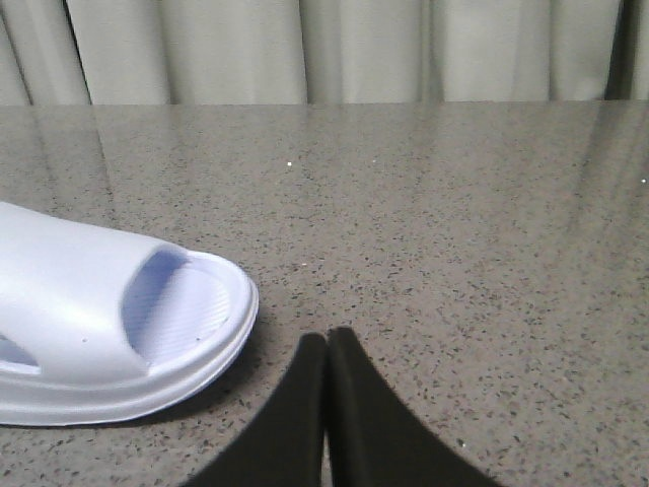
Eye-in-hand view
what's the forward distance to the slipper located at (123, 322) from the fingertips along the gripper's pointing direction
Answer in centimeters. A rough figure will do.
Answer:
Depth-wise, along the approach, the slipper located at (123, 322) lies in front of the fingers by 6 cm.
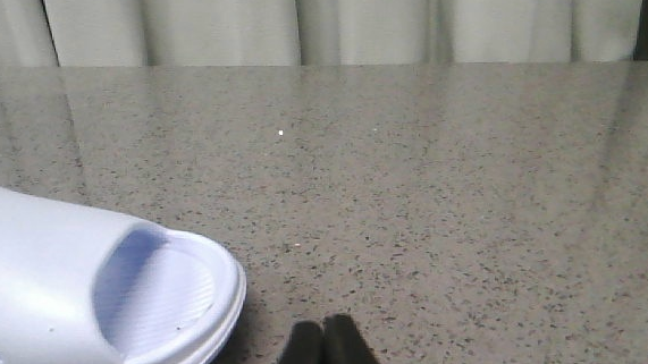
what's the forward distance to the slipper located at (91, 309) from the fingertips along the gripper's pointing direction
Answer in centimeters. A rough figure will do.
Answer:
Depth-wise, along the approach, the slipper located at (91, 309) lies in front of the fingers by 6 cm.
